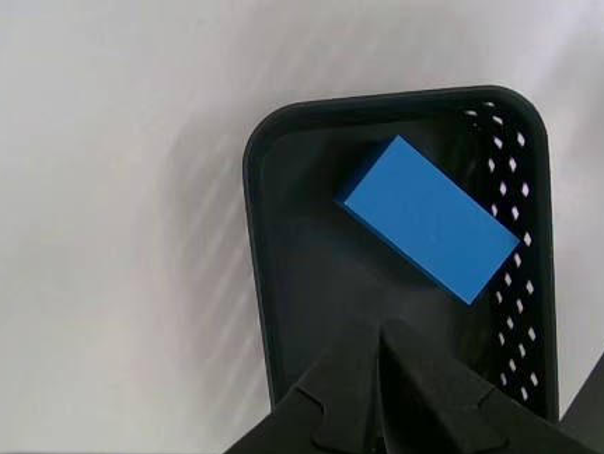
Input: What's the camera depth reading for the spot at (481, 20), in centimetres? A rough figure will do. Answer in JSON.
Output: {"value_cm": 30}
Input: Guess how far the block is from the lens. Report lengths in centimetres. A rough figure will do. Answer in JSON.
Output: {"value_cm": 25}
